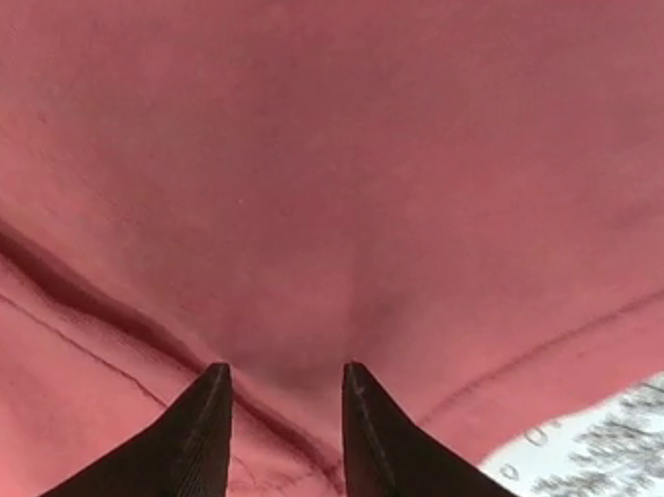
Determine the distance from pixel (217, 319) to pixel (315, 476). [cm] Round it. About 5 centimeters
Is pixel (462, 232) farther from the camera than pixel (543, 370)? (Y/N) N
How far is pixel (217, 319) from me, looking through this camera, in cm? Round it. About 16 centimeters
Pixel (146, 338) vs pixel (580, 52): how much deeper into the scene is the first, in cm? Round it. About 4 centimeters
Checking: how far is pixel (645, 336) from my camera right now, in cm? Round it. About 16 centimeters
